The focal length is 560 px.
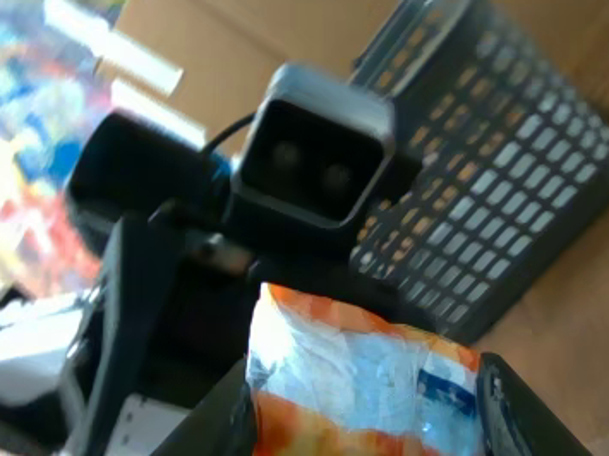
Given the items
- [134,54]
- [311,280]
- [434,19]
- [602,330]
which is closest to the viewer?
[311,280]

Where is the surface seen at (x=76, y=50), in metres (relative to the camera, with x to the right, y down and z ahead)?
(-0.372, -0.294, 0.942)

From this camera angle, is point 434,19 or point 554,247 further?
point 434,19

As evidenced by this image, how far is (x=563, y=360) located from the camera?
1.749 feet

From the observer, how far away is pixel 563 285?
585 mm

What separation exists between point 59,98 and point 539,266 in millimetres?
833

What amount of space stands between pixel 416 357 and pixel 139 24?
922mm

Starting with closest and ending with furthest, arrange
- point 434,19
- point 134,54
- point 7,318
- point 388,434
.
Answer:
point 388,434, point 7,318, point 434,19, point 134,54

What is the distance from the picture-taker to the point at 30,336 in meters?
0.391

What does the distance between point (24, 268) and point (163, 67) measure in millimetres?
567

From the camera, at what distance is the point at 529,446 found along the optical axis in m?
0.063

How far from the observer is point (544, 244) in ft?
1.986

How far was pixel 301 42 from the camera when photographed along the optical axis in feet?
2.874

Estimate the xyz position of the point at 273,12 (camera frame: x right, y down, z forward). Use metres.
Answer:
(-0.046, -0.336, 0.858)

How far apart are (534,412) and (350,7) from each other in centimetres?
84.8

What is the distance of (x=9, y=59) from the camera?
96.7 centimetres

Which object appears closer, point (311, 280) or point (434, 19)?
point (311, 280)

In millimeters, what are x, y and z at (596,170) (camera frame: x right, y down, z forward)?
(314, -61, 565)

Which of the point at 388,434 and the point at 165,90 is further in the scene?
the point at 165,90

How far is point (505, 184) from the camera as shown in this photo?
56.6 centimetres

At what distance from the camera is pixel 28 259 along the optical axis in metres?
1.208

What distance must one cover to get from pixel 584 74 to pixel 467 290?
39.4cm

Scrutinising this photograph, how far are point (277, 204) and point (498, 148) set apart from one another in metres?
0.417
